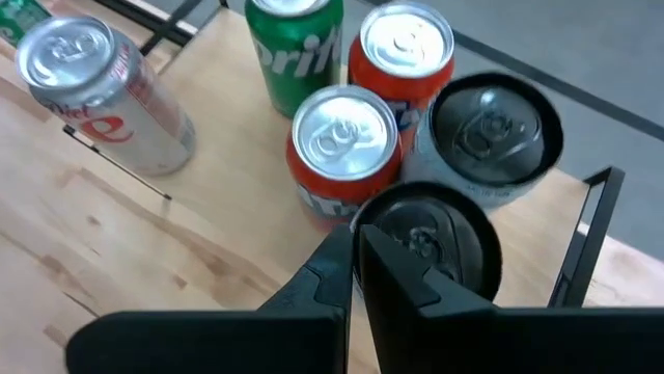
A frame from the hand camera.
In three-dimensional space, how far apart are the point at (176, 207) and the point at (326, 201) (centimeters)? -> 32.5
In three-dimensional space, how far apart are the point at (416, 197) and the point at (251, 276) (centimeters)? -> 32.7
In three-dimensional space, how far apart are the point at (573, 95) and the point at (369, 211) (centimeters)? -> 175.5
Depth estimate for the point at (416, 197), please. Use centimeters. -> 12.9
